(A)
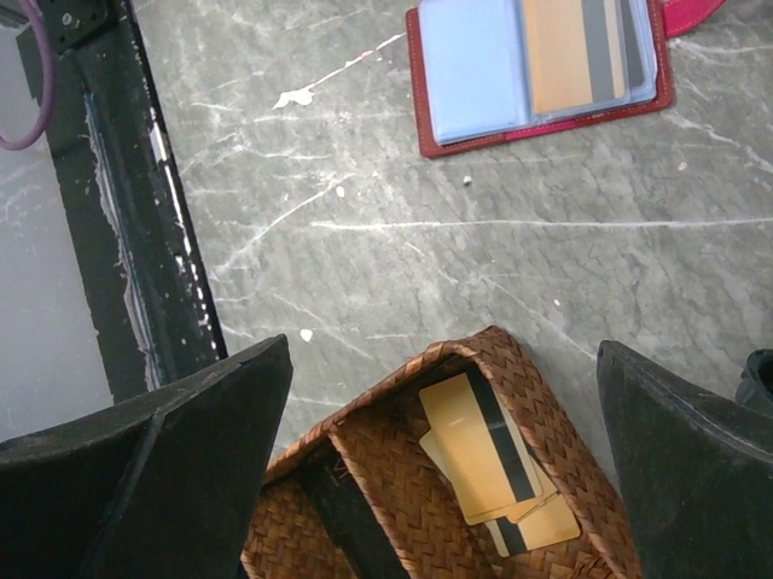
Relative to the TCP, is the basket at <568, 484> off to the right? Yes
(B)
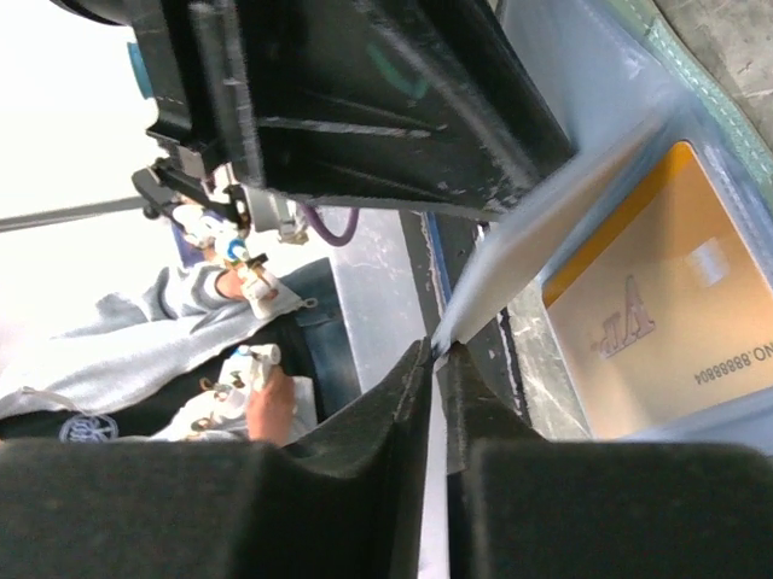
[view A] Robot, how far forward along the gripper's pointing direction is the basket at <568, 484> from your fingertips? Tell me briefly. About 0.007 m along the axis.
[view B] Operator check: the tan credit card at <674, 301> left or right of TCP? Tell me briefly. The answer is right.
